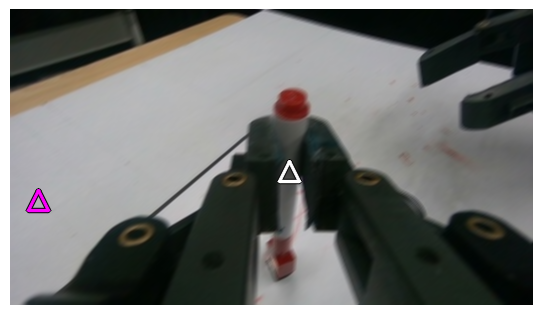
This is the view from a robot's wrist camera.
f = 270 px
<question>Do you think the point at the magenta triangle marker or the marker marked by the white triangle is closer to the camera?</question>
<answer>marker marked by the white triangle</answer>
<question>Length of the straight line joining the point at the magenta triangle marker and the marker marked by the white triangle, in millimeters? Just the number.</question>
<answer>205</answer>
